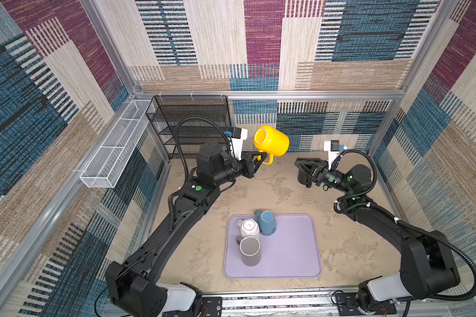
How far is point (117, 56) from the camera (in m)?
0.815
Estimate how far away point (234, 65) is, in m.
0.878
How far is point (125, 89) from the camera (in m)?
0.913
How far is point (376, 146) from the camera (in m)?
1.215
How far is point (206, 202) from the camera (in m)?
0.526
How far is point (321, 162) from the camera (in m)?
0.690
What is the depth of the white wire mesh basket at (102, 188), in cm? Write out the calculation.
Actual span ≈ 7.5 cm
Opposite edges: (89, 187), (114, 188)
Span in pixels = √((114 - 89)² + (188 - 187)²) = 25 px
Focal length ≈ 210 px
Depth = focal length · actual span / span in pixels = 210 · 7.5 / 25 = 63.0 cm
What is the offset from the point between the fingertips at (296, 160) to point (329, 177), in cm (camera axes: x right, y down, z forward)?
9.7, 5.6, -3.9
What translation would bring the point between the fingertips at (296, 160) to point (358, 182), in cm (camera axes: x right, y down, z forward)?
15.7, 7.0, -11.3
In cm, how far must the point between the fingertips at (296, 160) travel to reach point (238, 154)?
21.7
